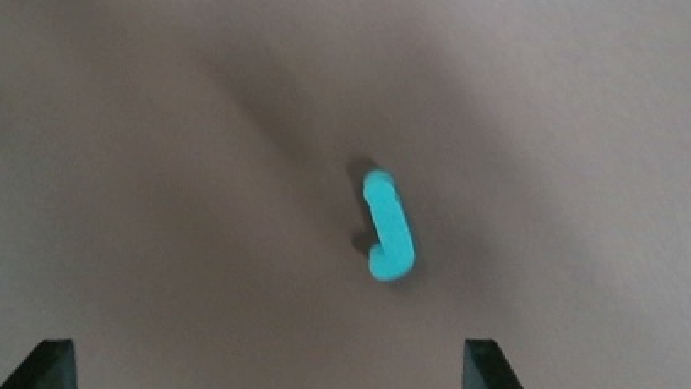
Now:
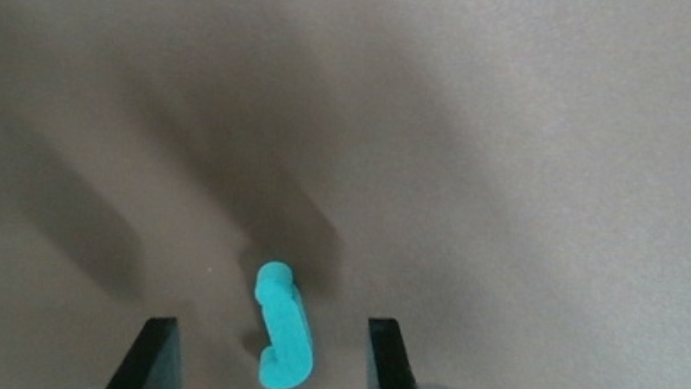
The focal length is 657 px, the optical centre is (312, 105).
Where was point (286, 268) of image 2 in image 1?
[388, 176]
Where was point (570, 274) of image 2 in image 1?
[635, 172]
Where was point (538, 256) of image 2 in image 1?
[605, 157]
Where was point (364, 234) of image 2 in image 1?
[452, 143]
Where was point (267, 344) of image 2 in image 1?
[375, 241]
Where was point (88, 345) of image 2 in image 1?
[226, 250]
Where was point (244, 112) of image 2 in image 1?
[348, 44]
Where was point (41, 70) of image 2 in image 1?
[184, 19]
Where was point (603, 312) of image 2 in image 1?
[668, 205]
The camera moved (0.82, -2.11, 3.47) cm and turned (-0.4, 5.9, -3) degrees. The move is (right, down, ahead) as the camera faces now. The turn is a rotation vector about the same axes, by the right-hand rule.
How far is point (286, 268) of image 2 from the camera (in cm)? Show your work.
Match in image 1: (388, 176)
Lens distortion: small
With the camera's turn undone = (388, 176) rotated by (0.4, -5.9, 3) degrees = (316, 173)
Disparity in y = 173 - 268 = -95 px
Pixels from centre = 173 - 105 = 68 px
Depth = (focal length × move down - pixels from centre × move ahead) / disparity = (657 × (-2.11) - 68 × 3.47) / (-95) = (-1386.27 - 235.96) / (-95) = -1622.23 / (-95) = 17.1 cm
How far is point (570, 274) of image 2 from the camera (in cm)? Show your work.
Match in image 1: (635, 172)
Lens distortion: small
With the camera's turn undone = (635, 172) rotated by (0.4, -5.9, 3) degrees = (551, 179)
Disparity in y = 179 - 274 = -95 px
Pixels from centre = 179 - 105 = 74 px
Depth = (focal length × move down - pixels from centre × move ahead) / disparity = (657 × (-2.11) - 74 × 3.47) / (-95) = (-1386.27 - 256.78) / (-95) = -1643.05 / (-95) = 17.3 cm
